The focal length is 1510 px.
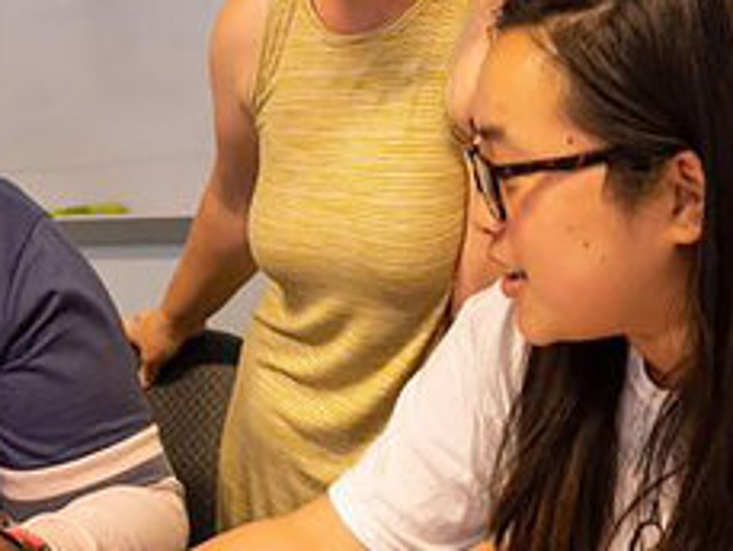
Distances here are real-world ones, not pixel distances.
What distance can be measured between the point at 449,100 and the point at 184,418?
0.47m

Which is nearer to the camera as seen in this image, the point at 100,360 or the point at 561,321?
the point at 561,321

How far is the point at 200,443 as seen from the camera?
1.54 m

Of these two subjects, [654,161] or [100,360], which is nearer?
[654,161]

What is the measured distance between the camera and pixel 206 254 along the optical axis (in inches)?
62.6

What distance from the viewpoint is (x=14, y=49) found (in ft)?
8.32

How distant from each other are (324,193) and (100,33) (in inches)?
47.6

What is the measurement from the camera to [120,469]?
47.9 inches

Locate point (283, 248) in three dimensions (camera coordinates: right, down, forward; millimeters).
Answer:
(-79, -26, 1419)

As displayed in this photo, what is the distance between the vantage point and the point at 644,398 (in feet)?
3.32

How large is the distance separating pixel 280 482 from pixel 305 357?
12 cm

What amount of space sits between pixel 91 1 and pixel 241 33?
106cm

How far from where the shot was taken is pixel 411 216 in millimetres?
1356

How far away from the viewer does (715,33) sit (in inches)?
34.1

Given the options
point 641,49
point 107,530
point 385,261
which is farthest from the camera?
point 385,261

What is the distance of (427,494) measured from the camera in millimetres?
1020

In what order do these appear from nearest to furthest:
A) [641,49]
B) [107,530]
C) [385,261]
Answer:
[641,49] < [107,530] < [385,261]

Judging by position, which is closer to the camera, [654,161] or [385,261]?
[654,161]

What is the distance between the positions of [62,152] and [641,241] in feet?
5.85

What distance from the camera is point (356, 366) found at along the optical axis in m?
1.43

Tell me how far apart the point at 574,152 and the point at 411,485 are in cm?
27

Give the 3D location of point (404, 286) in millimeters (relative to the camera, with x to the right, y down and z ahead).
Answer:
(34, 9, 1372)

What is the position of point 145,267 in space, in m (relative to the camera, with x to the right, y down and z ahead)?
(-0.37, -0.01, 2.49)
